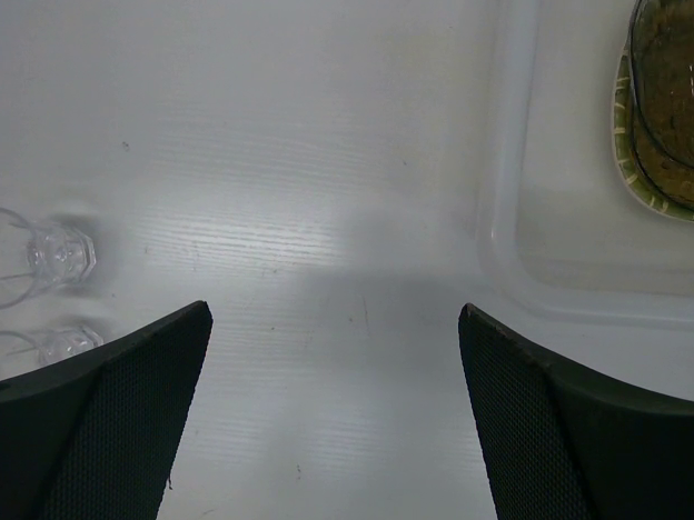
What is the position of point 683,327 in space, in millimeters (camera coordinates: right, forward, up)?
(168, 215, -34)

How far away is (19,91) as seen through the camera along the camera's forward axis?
33.5 cm

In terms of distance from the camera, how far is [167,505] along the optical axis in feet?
1.12

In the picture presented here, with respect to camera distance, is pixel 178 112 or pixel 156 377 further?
pixel 178 112

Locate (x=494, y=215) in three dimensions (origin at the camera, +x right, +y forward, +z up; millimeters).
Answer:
(70, 207, 21)

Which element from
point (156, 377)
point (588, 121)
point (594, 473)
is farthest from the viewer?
point (588, 121)

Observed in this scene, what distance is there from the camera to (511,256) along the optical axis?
207 mm

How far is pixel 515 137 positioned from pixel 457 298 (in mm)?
156

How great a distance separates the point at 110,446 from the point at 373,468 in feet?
0.94

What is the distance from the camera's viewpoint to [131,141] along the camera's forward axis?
334mm

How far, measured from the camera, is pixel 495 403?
4.30 inches

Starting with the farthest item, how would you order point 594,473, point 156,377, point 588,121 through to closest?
point 588,121 > point 156,377 > point 594,473

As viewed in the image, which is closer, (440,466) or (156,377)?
(156,377)

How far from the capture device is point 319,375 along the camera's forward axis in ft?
1.10

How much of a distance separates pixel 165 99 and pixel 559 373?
1.113 feet

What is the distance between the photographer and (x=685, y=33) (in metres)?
0.29

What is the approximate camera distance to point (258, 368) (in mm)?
337

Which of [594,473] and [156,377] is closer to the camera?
[594,473]

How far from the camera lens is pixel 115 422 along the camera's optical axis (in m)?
0.09

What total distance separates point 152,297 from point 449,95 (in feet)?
0.90

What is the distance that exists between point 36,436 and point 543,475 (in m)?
0.09

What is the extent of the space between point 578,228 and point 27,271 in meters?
0.43

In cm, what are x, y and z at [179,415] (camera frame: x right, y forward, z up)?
(-4.8, 12.5, -4.5)
